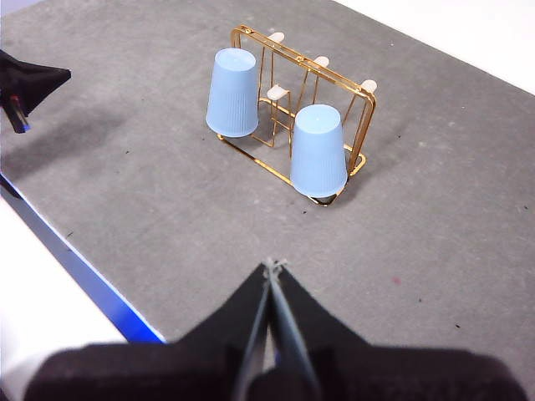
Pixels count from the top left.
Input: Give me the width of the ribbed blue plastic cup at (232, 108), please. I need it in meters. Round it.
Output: 0.06 meters
